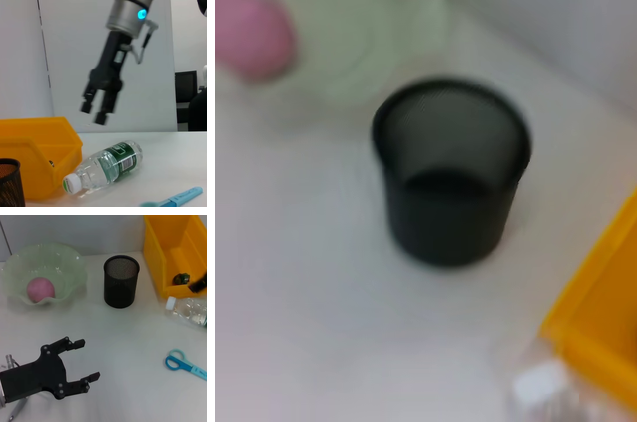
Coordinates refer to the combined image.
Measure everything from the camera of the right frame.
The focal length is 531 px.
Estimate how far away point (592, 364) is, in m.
0.296
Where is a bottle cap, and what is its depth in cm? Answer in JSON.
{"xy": [539, 388], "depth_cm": 32.0}
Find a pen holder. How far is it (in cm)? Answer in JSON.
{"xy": [452, 167], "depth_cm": 37.3}
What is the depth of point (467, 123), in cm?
32.5
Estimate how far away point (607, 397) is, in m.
0.329
